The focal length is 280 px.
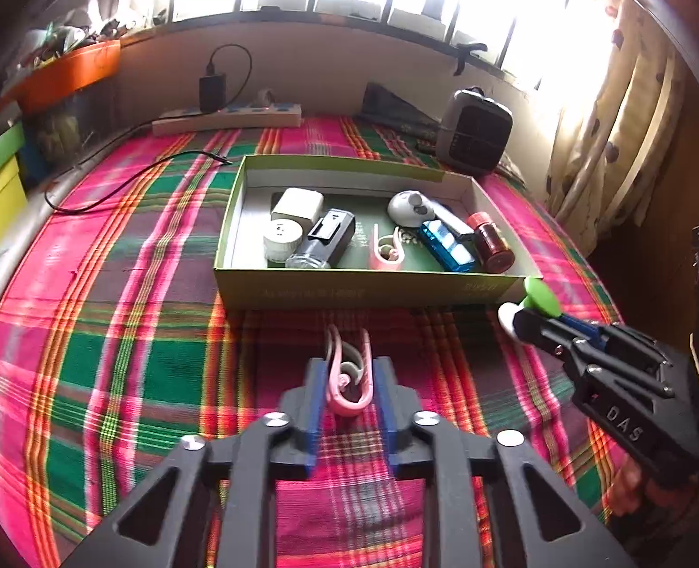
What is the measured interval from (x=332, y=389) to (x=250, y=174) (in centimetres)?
20.5

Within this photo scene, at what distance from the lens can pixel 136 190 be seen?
218mm

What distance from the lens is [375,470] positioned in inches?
4.42

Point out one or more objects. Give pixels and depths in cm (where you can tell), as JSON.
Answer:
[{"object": "red-capped bottle", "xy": [493, 244], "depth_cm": 21.2}, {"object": "green box", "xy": [370, 295], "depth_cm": 16.4}, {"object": "blue case", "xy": [446, 246], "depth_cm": 21.1}, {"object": "pink clip", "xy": [347, 401]}, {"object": "knob", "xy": [542, 298], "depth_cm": 13.2}, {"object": "power strip", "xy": [226, 118], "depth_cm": 34.6}]

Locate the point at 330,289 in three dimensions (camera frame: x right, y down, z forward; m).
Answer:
(-0.011, 0.003, 0.153)

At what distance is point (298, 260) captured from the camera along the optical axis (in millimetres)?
163

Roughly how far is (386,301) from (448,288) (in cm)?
4.2

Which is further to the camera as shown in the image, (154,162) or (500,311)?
(154,162)

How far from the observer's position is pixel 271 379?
0.441ft

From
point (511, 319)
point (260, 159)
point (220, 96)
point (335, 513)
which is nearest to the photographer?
point (335, 513)

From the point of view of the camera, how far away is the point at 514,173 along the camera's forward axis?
455 millimetres

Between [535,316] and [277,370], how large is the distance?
0.146 meters

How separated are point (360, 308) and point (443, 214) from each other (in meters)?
0.130

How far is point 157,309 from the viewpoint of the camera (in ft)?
0.471

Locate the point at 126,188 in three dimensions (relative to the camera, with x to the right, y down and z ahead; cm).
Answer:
(-24.7, -10.9, 21.9)

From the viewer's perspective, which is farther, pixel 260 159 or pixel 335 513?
pixel 260 159

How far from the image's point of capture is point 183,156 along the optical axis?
0.278 metres

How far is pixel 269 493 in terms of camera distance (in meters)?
0.050
